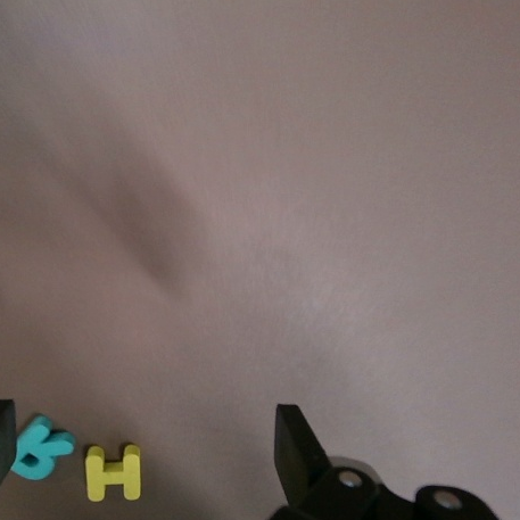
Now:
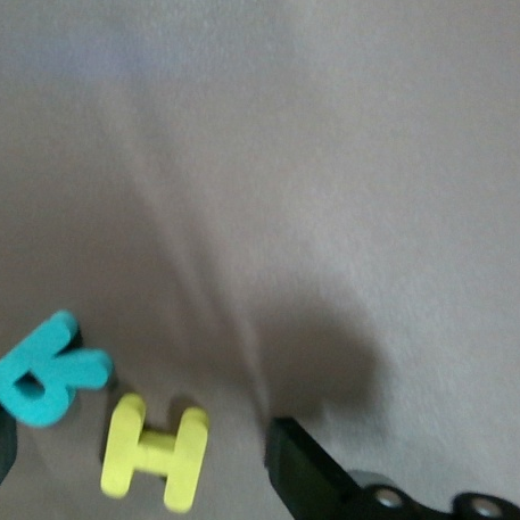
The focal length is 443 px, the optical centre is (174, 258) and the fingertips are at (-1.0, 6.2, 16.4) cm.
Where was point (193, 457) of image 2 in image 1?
[134, 471]
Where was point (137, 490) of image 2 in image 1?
[109, 495]
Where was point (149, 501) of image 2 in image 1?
[117, 499]
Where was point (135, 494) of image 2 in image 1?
[108, 497]
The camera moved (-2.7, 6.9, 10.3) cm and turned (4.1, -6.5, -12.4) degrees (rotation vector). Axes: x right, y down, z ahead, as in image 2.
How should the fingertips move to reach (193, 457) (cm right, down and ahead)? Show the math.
Match in image 1: (134, 471)
Lens distortion: small
Without the rotation = (134, 471) rotated by (-4.1, 6.5, 12.4) degrees = (134, 500)
Parallax in x = 134 - 193 = -59 px
Pixels from centre = 134 - 174 = -40 px
Depth = (focal length × move right - pixels from centre × move ahead) / parallax = (443 × (-2.7) - (-40) × 10.3) / (-59) = (-1196.1 - (-412)) / (-59) = -784.1 / (-59) = 13.3 cm
Right of the camera = (x - centre x) × depth / focal length = (193 - 174) × 13.3 / 443 = 0.6 cm
Down from the camera = (y - centre y) × depth / focal length = (457 - 258) × 13.3 / 443 = 6.0 cm
From the fingertips = (right, down, depth) - fingertips = (0.6, 6.0, 13.3) - (-1.0, 6.2, 16.4) = (1.6, -0.2, -3.1) cm
Between the fingers? maybe
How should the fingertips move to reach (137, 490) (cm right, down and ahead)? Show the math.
Match in image 1: (109, 495)
Lens distortion: small
Without the rotation = (109, 495) rotated by (-4.1, 6.5, 12.4) degrees = (104, 518)
Parallax in x = 104 - 137 = -33 px
Pixels from centre = 104 - 174 = -70 px
Depth = (focal length × move right - pixels from centre × move ahead) / parallax = (443 × (-2.7) - (-70) × 10.3) / (-33) = (-1196.1 - (-721)) / (-33) = -475.1 / (-33) = 14.4 cm
Right of the camera = (x - centre x) × depth / focal length = (137 - 174) × 14.4 / 443 = -1.2 cm
Down from the camera = (y - centre y) × depth / focal length = (490 - 258) × 14.4 / 443 = 7.5 cm
From the fingertips = (right, down, depth) - fingertips = (-1.2, 7.5, 14.4) - (-1.0, 6.2, 16.4) = (-0.2, 1.3, -2.0) cm
Between the fingers? maybe
